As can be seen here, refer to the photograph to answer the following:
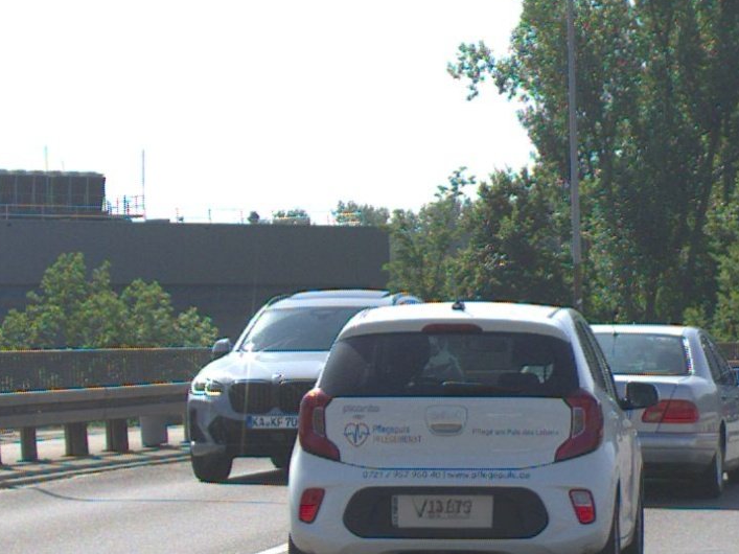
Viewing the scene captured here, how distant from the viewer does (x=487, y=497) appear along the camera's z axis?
16.4 meters

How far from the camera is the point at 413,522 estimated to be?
16454 mm

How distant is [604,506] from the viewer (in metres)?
16.4

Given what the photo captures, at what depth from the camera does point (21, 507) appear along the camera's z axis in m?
25.3

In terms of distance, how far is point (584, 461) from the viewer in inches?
646

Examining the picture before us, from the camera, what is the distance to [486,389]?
16.5m

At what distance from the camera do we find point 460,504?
54.2 feet

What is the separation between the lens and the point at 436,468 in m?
16.5

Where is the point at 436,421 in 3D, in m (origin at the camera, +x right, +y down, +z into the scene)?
(0.31, 0.66, 16.49)

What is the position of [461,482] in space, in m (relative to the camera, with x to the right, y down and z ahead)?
(0.42, 0.94, 16.42)

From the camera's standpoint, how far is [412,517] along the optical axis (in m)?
16.5
